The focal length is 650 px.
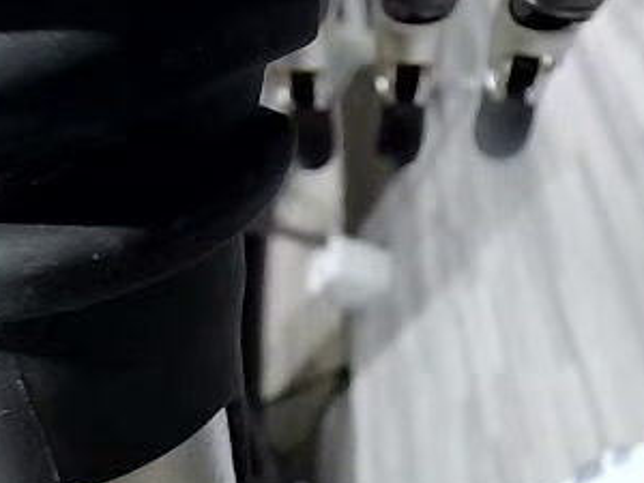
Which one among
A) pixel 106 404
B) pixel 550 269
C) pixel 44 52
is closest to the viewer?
pixel 44 52

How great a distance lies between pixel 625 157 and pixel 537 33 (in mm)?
790

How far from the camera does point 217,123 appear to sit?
6.4 cm

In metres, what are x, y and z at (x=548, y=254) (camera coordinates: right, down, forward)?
(0.316, 0.019, 0.908)

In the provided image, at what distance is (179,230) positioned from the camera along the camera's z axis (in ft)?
0.203

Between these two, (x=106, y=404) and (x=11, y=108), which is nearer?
(x=11, y=108)

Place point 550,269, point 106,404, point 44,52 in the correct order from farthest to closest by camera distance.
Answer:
point 550,269, point 106,404, point 44,52

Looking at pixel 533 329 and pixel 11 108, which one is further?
pixel 533 329

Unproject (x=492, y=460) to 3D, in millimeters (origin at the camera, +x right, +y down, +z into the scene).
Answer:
(240, 308, 919)

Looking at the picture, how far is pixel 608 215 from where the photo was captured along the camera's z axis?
2.743ft

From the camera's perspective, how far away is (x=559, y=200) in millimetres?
912

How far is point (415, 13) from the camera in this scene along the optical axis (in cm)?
10.7

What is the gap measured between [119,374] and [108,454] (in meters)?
0.011

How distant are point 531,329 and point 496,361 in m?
0.076

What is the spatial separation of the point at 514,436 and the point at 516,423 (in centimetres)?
1.8

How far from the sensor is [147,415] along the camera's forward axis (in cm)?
7.6

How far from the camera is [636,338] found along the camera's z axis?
0.766 metres

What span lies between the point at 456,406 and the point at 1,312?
100.5 cm

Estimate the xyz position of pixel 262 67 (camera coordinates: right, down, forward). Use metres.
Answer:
(-0.006, -0.018, 0.066)

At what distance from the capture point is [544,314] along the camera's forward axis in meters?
0.894

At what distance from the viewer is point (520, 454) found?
87.8 cm

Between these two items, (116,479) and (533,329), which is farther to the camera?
(533,329)

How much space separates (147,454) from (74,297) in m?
0.028
